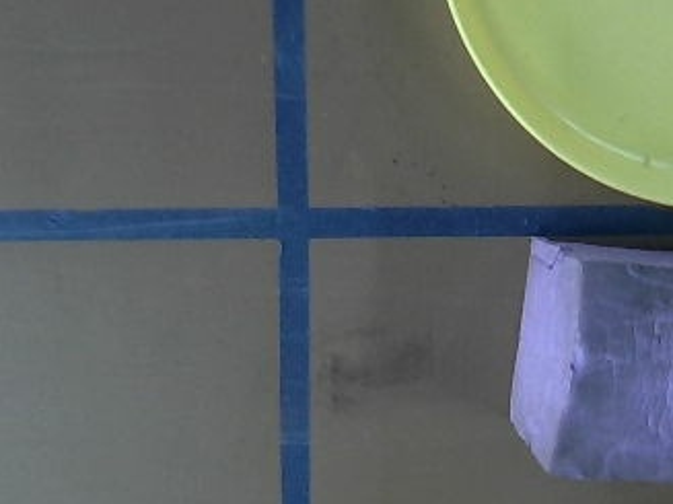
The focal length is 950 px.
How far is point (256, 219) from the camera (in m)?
0.311
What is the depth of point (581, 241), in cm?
31.8
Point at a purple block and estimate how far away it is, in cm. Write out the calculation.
Pixel: (641, 342)
Edges: (623, 478), (653, 252)
Size in the image = √((653 − 623)² + (478 − 252)²) = 228 px
True size ≈ 6.5 cm
Distance = focal length × true size / size in the image = 950 × 6.5 / 228 = 27.1 cm
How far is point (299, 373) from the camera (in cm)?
32.3
